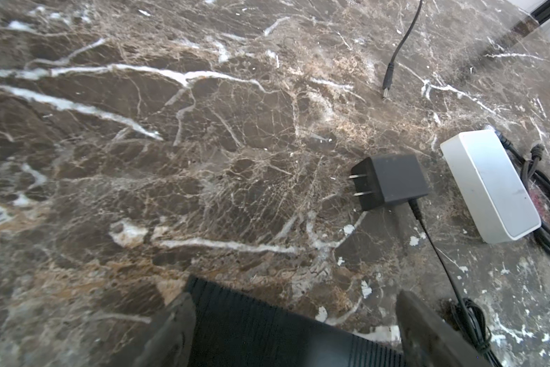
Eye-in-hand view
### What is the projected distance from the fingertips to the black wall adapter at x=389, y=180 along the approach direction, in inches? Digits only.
3.5

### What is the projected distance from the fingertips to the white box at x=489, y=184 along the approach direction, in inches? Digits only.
5.3

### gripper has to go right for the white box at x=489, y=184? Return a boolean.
True

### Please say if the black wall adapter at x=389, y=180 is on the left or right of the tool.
right

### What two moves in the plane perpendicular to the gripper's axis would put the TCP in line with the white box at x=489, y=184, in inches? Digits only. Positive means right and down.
(7.5, 0.9)

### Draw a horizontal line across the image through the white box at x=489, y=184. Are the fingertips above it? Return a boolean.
False

